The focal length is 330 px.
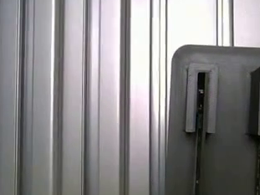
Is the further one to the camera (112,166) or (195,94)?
(112,166)

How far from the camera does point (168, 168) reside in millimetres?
184

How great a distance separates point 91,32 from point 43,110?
5.4 centimetres

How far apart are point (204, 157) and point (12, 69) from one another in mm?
125

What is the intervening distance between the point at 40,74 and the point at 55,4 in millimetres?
43

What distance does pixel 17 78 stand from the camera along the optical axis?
0.679 feet

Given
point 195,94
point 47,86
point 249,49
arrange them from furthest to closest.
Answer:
point 47,86 > point 249,49 > point 195,94

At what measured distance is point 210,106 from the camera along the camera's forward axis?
161 millimetres

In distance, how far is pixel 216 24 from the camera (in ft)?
0.632

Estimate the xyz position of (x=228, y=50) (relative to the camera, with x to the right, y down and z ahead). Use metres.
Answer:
(0.057, -0.027, 0.185)

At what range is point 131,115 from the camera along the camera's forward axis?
0.195m

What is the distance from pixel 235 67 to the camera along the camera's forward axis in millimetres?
183

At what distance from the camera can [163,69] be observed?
195mm

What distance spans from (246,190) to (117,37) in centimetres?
11.7

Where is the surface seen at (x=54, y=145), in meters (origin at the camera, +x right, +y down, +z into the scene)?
(-0.044, 0.028, 0.201)

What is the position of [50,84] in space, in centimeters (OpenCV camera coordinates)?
(-4.7, -0.7, 20.4)

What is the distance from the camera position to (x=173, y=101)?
0.188 metres

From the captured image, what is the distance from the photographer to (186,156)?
0.183 m

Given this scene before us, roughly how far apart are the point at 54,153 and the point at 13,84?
0.158 feet

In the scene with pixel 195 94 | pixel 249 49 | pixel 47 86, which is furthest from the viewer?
pixel 47 86

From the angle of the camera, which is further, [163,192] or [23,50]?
[23,50]

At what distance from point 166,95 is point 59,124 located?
0.066 metres

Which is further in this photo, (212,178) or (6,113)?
(6,113)
